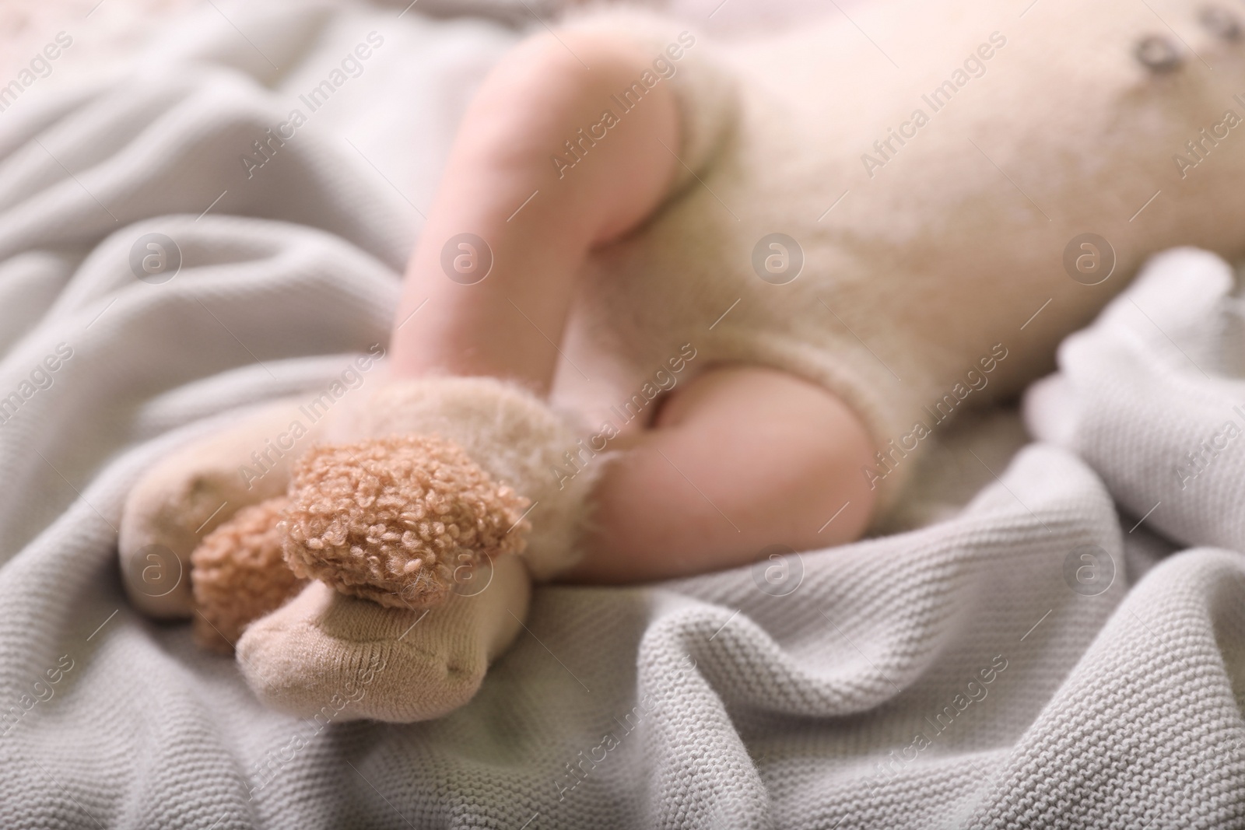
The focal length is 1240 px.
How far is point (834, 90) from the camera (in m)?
0.346
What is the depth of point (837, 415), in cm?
31.2
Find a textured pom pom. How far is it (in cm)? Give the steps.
Position in the image: (398, 518)
Edge pixels: (285, 518), (522, 518)
Span in the image = 522 - 285 = 237 px
True span: about 4.7 cm
Distance = focal length * true span / span in the image = 1240 * 4.7 / 237 = 24.6 cm
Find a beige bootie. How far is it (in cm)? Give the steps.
Position in the image: (387, 549)
Edge pixels: (208, 646), (578, 437)
Span in the image = sqrt((578 - 208)^2 + (646 - 437)^2) = 425 px
True span: about 8.7 cm
Distance = focal length * true span / span in the image = 1240 * 8.7 / 425 = 25.4 cm
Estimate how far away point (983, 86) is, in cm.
33.5
